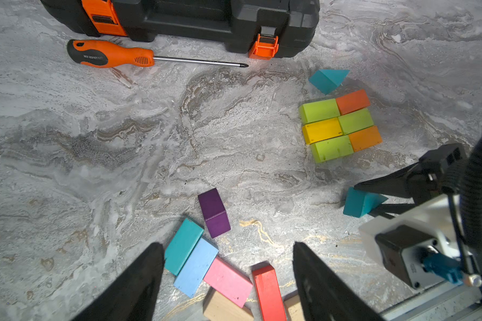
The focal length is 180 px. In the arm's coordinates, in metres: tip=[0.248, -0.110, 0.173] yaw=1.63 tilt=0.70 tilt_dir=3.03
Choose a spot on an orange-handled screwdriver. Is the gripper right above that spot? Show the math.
Orange-handled screwdriver: pixel (109, 54)
Spot straight below the gripper: (214, 219)
Error right in the picture ~ -0.148 m
Error up in the picture ~ 0.206 m
Picture right, in the arm's axes = (cos(yaw), sin(yaw)) = (cos(1.63), sin(1.63)) = (-0.059, 0.998)
Picture up, in the arm's axes = (-sin(yaw), cos(yaw)) = (-0.998, -0.059)
Move = error right * picture right + error up * picture up = -0.148 * (-0.059, 0.998) + 0.206 * (-0.998, -0.059) = (-0.197, -0.160) m
New position = tip + move = (0.248, -0.110) + (-0.197, -0.160) = (0.051, -0.270) m
Distance to move = sqrt((-0.197)**2 + (-0.160)**2) = 0.254 m
Lined up (within 0.02 m)? 0.254 >= 0.02, so no
